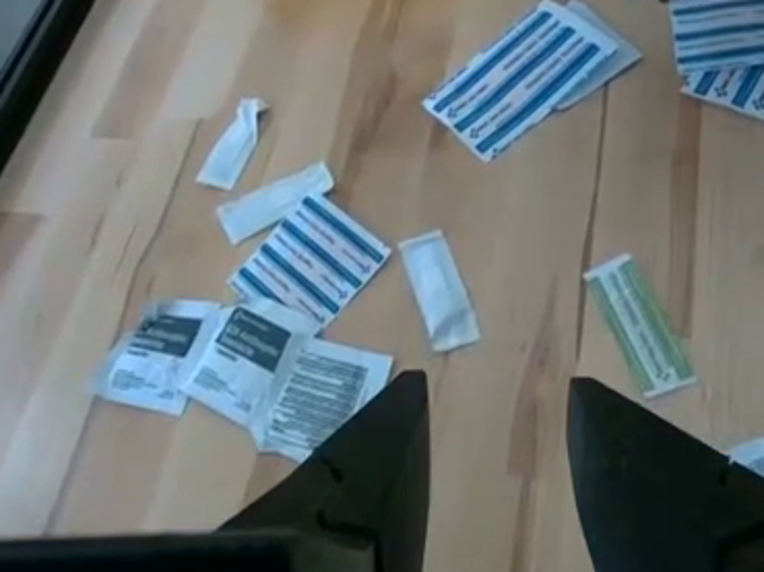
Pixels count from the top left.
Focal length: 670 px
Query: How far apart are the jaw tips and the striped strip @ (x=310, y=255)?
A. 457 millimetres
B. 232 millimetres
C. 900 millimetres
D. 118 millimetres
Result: B
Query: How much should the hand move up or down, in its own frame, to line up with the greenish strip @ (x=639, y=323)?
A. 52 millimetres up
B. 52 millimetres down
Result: B
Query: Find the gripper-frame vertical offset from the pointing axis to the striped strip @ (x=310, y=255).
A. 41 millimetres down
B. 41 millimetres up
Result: A
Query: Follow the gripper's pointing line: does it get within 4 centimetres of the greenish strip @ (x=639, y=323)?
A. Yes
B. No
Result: B
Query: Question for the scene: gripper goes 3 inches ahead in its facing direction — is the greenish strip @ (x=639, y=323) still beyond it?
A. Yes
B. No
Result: A
